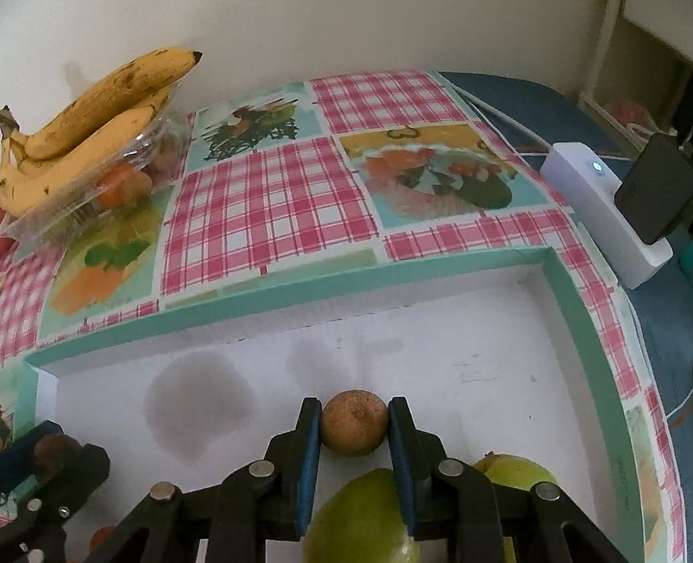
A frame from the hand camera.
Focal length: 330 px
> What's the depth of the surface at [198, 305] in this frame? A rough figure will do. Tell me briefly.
Roughly 12 centimeters.
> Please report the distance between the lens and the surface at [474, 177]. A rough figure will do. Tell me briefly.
19 centimeters or so.
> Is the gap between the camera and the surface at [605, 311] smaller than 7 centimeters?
No
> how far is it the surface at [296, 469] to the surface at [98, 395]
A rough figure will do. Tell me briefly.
Straight line: 14 centimeters.
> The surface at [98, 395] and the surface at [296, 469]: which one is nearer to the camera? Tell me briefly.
Looks like the surface at [296, 469].
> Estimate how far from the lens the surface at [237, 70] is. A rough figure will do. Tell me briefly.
Somewhere near 28 centimeters.
